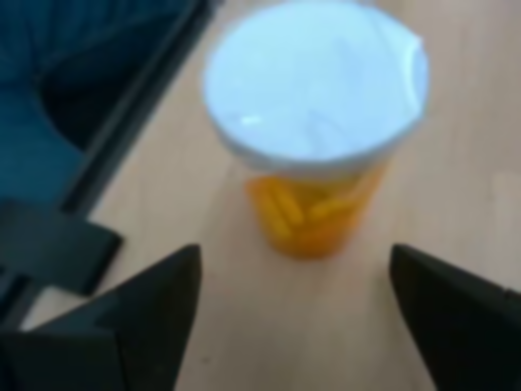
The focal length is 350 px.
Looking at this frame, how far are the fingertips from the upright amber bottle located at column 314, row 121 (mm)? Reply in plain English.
54 mm, roughly.
